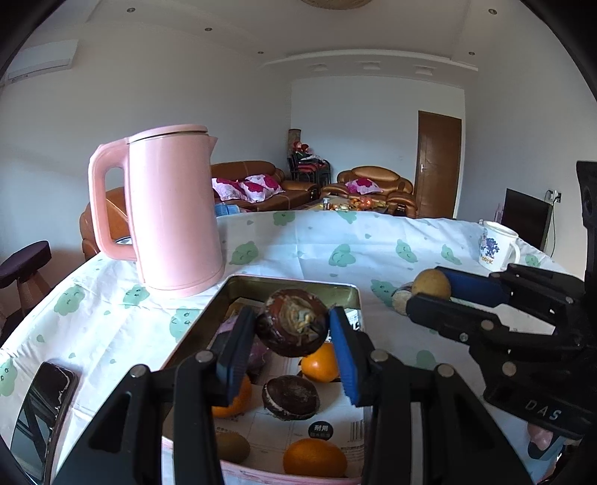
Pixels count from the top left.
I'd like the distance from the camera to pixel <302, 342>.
0.107 m
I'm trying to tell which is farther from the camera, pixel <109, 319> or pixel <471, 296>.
pixel <109, 319>
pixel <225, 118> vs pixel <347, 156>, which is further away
pixel <347, 156>
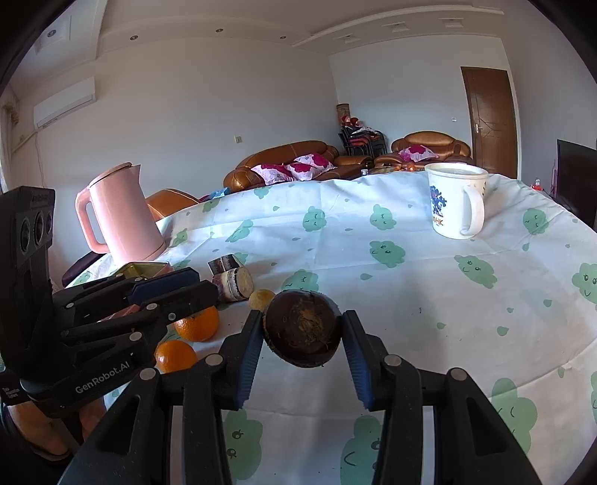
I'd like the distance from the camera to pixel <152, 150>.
1.946 m
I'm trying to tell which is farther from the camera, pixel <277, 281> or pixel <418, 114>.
pixel <418, 114>
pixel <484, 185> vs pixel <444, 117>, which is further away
pixel <444, 117>
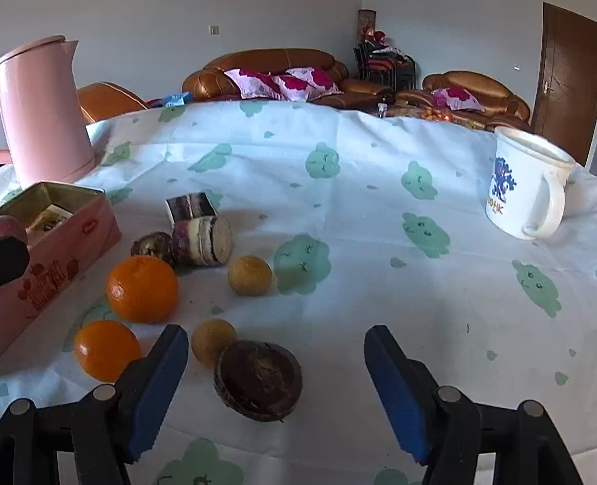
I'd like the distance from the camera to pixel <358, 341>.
0.178 m
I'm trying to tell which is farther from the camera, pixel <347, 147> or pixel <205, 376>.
pixel <347, 147>
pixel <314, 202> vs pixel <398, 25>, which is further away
pixel <398, 25>
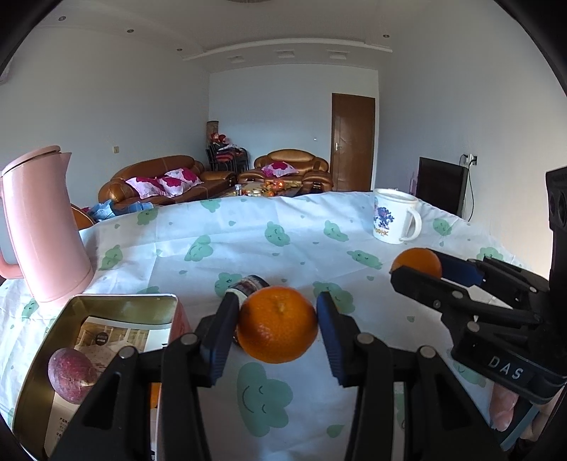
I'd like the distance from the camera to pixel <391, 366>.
0.058 m
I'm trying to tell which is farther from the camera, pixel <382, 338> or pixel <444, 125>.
pixel <444, 125>
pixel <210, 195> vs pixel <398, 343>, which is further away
pixel <210, 195>
